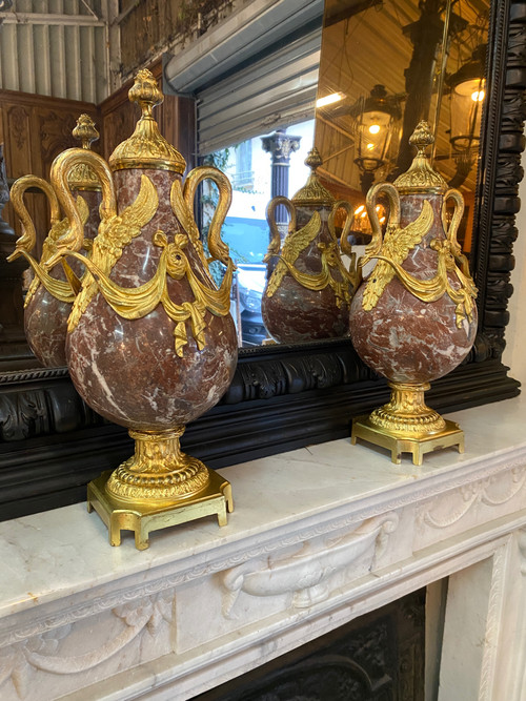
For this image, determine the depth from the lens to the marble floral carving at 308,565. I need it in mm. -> It's about 978 mm away.
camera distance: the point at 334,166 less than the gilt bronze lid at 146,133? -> Nope
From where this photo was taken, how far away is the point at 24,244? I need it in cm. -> That's 93.2 cm.
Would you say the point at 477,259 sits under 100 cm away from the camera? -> Nope
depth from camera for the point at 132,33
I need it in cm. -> The camera is 102.5 cm from the point at 132,33.
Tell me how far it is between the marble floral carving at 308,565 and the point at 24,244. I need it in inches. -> They're about 21.8 in apart.
